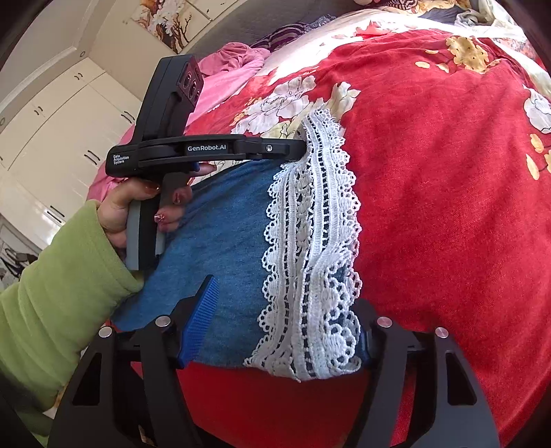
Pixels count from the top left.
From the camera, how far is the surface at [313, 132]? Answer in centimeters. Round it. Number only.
15

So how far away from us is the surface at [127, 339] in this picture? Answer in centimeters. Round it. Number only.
6

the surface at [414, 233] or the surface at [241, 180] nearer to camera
surface at [414, 233]

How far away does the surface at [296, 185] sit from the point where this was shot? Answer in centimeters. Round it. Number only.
14

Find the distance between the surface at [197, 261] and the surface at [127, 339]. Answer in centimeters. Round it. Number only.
12

